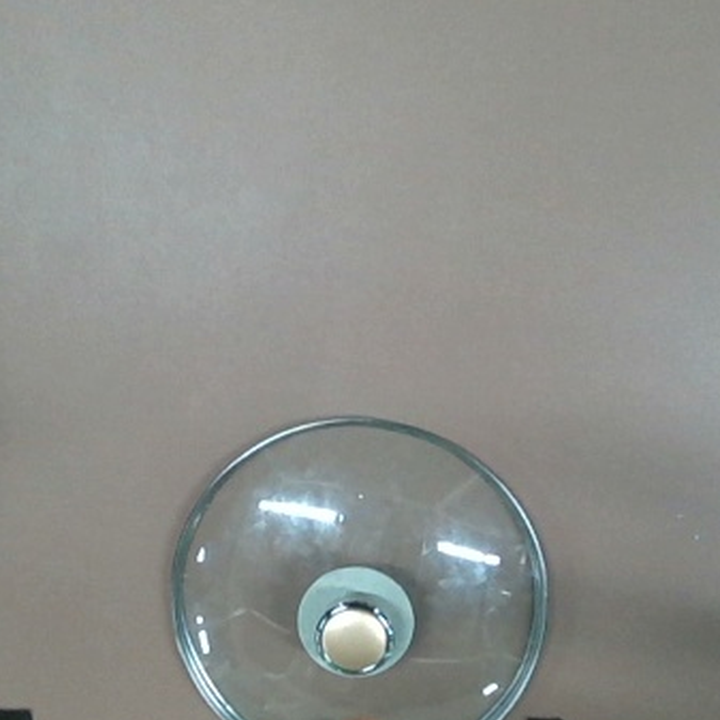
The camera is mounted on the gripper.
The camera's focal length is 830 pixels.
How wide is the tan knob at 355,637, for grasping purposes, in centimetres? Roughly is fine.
About 4 centimetres.
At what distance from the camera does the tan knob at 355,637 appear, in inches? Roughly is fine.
About 19 inches.
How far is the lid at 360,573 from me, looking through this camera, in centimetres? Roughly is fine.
About 51 centimetres.
